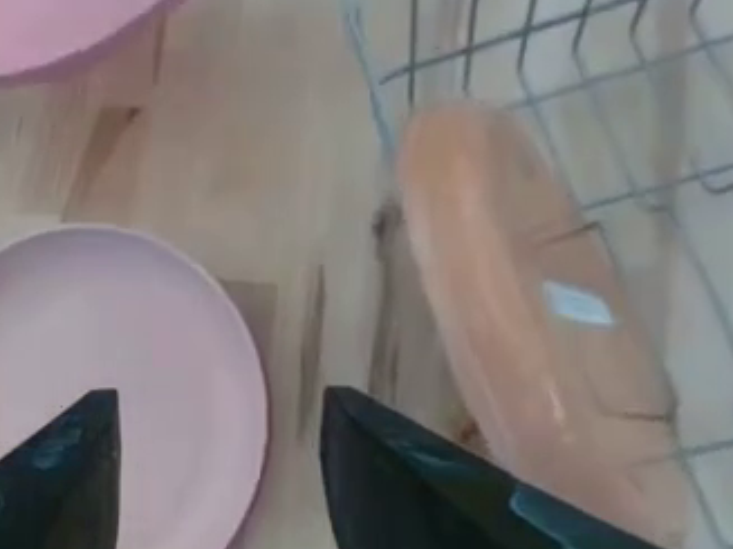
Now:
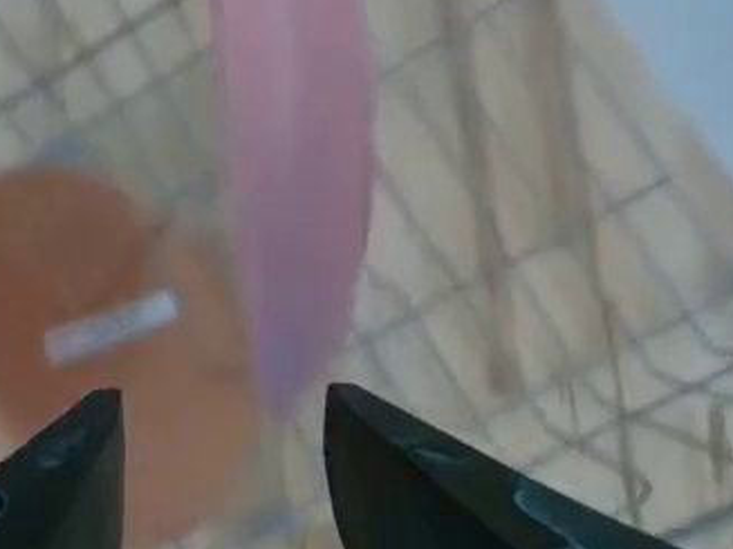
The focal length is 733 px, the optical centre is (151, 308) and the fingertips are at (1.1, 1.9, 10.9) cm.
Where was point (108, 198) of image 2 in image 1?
[551, 178]
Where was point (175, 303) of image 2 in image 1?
[609, 314]
